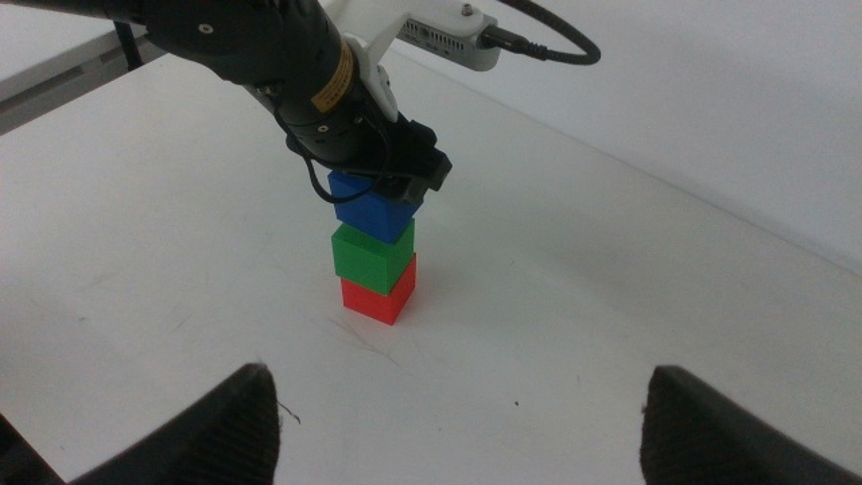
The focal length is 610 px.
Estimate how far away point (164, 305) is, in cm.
56.1
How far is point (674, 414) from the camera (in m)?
0.105
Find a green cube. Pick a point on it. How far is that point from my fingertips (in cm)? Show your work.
Where the fingertips would meet: pixel (465, 403), depth ≈ 11.9 cm
Green cube: pixel (372, 262), depth ≈ 49.0 cm
Forward = object depth - fingertip depth = 49.0 - 11.9 = 37.1 cm
Right of the fingertips ≈ -5.4 cm
Down from the fingertips ≈ -1.5 cm
Straight-line distance = sqrt(forward^2 + right^2 + down^2) = sqrt(37.1^2 + (-5.4)^2 + (-1.5)^2) = 37.5 cm
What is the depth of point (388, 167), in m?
0.373
